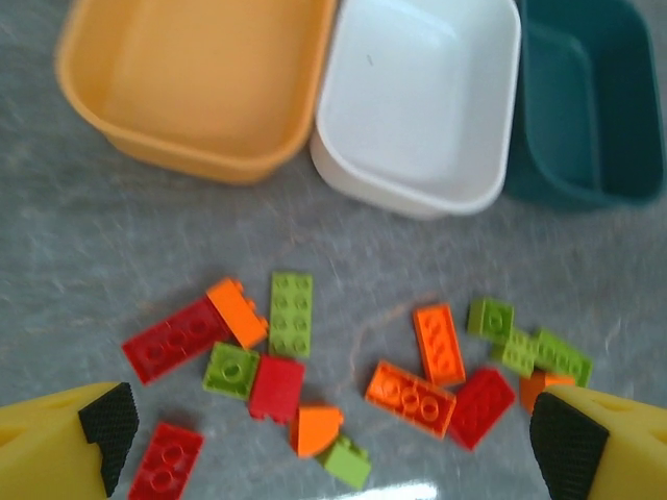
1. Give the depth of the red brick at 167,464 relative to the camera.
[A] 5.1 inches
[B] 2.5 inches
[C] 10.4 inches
[C]
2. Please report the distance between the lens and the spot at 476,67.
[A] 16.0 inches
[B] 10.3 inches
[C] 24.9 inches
[A]
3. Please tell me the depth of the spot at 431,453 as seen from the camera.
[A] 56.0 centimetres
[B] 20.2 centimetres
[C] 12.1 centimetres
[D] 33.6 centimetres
[D]
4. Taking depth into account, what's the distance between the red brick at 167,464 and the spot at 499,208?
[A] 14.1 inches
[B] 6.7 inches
[A]
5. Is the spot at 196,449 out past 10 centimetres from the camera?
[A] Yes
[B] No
[A]
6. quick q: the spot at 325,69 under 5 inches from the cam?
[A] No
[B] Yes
[A]
